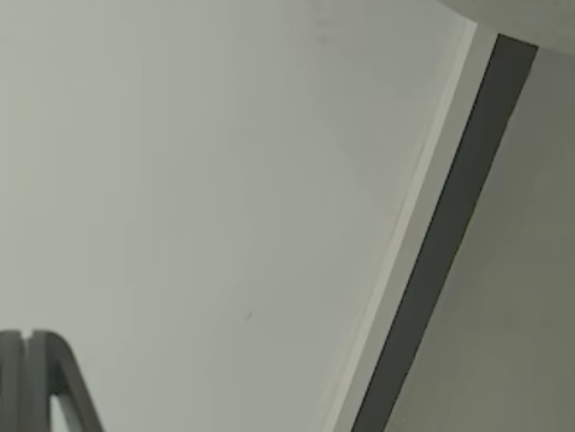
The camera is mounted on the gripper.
What depth would a depth sensor at the camera report for the spot at pixel [501, 13]? Tell me briefly.
The depth of the spot at pixel [501, 13] is 363mm.
What depth would a depth sensor at the camera report for the spot at pixel [389, 226]? Tell me briefly.
The depth of the spot at pixel [389, 226] is 781mm.
What depth would a depth sensor at the camera report for the spot at pixel [448, 230]? Tell me briefly.
The depth of the spot at pixel [448, 230] is 800mm.
What depth would a depth sensor at the camera report for the spot at pixel [365, 262]? Tell me briefly.
The depth of the spot at pixel [365, 262] is 787mm.
What depth would a depth sensor at the camera report for the spot at pixel [316, 273]? Tell me briefly.
The depth of the spot at pixel [316, 273] is 772mm.
What depth would a depth sensor at the camera report for the spot at pixel [407, 312]? Tell me briefly.
The depth of the spot at pixel [407, 312] is 824mm.
Report the depth value at the spot at pixel [407, 188]. Answer in a sentence.
Judging by eye, the spot at pixel [407, 188] is 771mm from the camera.
